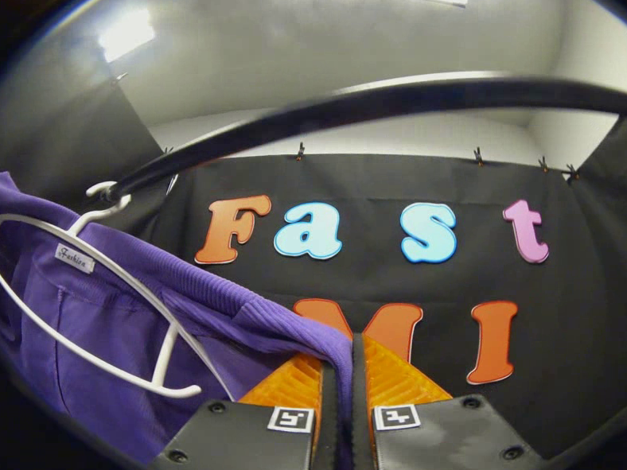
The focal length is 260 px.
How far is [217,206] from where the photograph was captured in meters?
0.928

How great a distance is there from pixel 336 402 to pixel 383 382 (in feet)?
0.076

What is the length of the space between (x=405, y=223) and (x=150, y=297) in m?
0.768

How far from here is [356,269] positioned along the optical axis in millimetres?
752

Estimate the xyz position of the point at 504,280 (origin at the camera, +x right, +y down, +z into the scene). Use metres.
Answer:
(0.600, 0.173, 0.636)

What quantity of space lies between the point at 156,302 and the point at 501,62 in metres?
2.068

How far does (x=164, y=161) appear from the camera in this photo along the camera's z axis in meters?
0.173

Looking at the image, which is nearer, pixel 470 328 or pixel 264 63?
pixel 470 328

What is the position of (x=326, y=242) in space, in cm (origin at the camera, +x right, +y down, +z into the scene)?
(4.1, 2.9, 80.7)

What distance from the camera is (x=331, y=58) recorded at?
4.387 feet

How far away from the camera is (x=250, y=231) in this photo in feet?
2.846

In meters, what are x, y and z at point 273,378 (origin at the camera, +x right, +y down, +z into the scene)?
(-0.019, 0.071, 0.094)

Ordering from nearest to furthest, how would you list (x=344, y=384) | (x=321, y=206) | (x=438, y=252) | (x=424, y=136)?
(x=344, y=384) → (x=438, y=252) → (x=321, y=206) → (x=424, y=136)

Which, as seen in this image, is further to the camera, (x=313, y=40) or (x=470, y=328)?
(x=313, y=40)

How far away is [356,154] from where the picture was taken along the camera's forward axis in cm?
99.0

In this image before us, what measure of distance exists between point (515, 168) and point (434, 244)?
2.013 ft

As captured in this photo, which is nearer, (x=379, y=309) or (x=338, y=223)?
(x=379, y=309)

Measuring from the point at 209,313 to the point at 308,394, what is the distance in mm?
81

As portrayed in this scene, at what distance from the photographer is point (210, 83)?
1.607 meters

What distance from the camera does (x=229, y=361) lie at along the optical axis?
139 mm

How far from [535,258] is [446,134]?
36.51 inches

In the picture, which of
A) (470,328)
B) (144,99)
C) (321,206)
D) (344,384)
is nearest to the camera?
(344,384)

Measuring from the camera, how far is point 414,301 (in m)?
0.674
